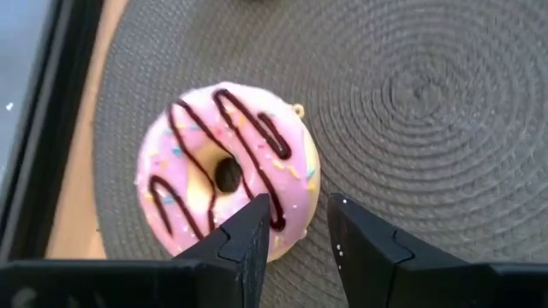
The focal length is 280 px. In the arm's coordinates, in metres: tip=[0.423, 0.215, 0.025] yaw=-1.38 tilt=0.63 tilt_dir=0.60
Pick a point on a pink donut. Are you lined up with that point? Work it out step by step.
Pink donut: at (228, 167)
Spot straight below the gripper: (302, 204)
Offset right in the picture ~ -0.037 m
Offset up in the picture ~ 0.018 m
Picture right, in the arm's axes = (cos(yaw), sin(yaw)) = (cos(-1.38), sin(-1.38)) = (0.190, -0.982)
Picture up, in the arm's axes = (-sin(yaw), cos(yaw)) = (0.982, 0.190)
Move = offset right * picture right + offset up * picture up = -0.037 * (0.190, -0.982) + 0.018 * (0.982, 0.190) = (0.011, 0.040) m
New position = tip + move = (0.423, 0.215) + (0.011, 0.040) = (0.434, 0.255) m
Length of the move = sqrt(0.011**2 + 0.040**2) = 0.041 m
Lined up (within 0.02 m)? 0.041 >= 0.02, so no
